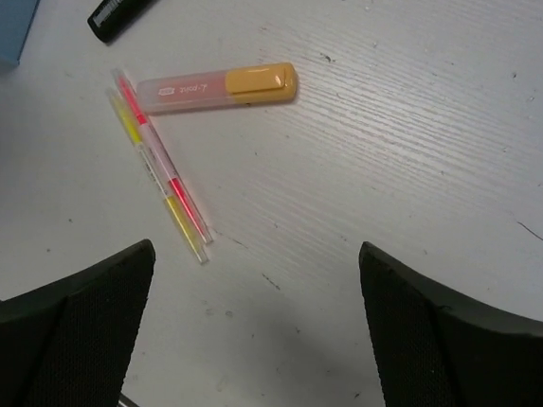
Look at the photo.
Say the depth of pixel x=114, y=338. In cm, please. A rough figure will do. Leave out the unit.
=> 11
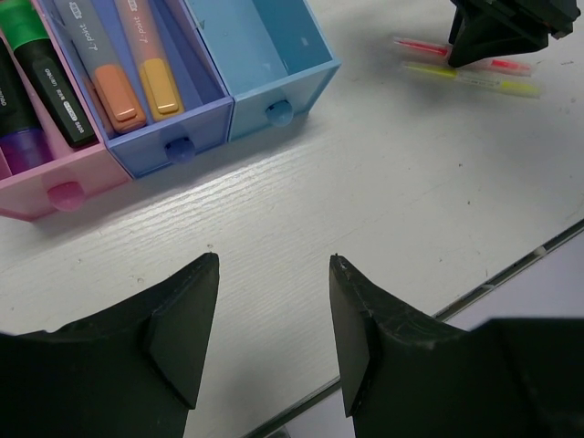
Say the depth of pixel x=77, y=247. In cm, please. A rough figure will do. Leave out the unit.
=> 25
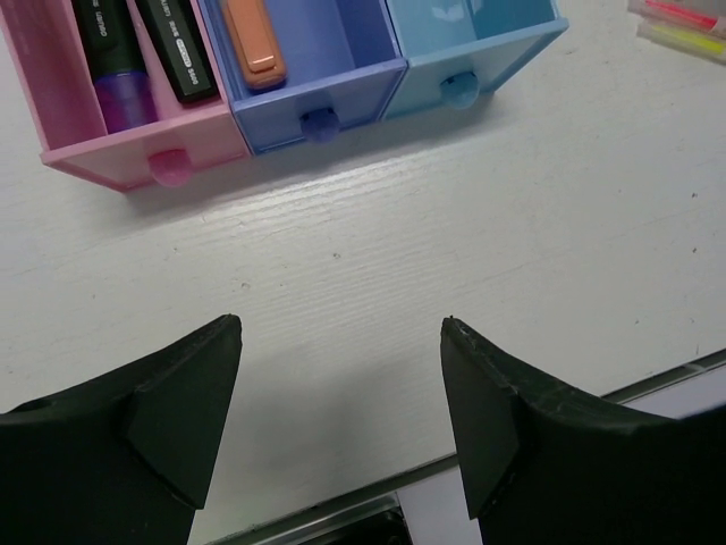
Say the depth of pixel x=154, y=325. In cm, please. A rough figure will do. Leave out the unit.
=> 24
